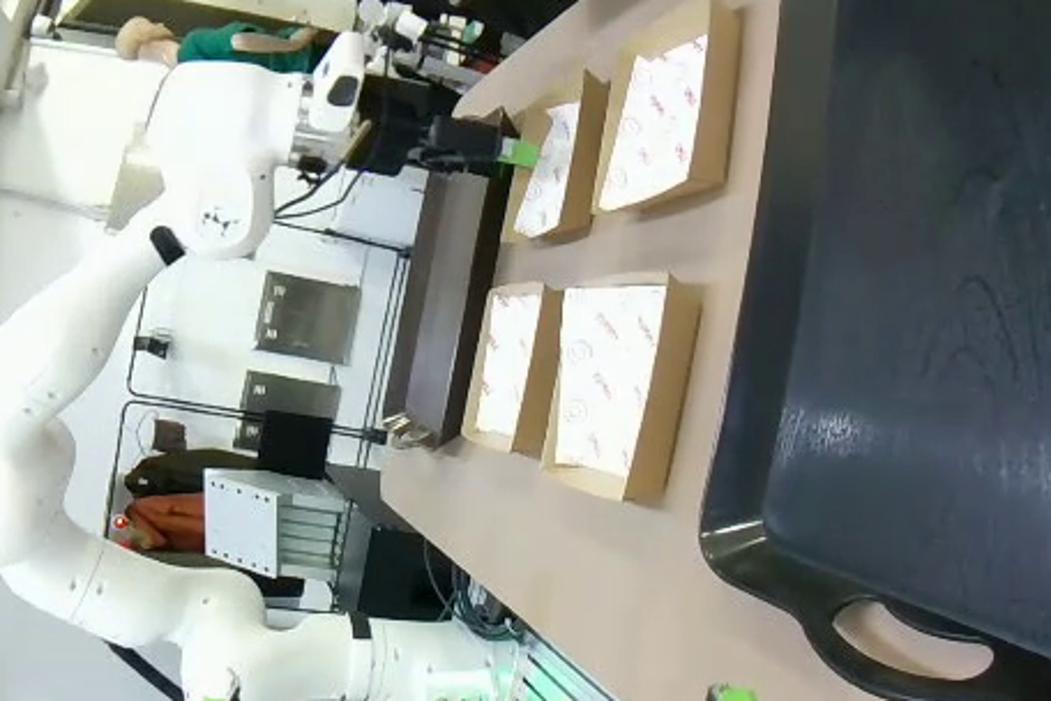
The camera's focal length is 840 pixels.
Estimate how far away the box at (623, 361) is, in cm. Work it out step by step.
Actual span ≈ 14.8 cm
Edge pixels: (605, 496), (636, 274)
Span in pixels = √((636 − 605)² + (496 − 274)²) = 224 px
Depth = focal length × actual span / span in pixels = 840 × 14.8 / 224 = 55.5 cm
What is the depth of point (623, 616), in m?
0.53
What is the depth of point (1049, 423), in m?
0.26
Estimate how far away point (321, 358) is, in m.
4.43
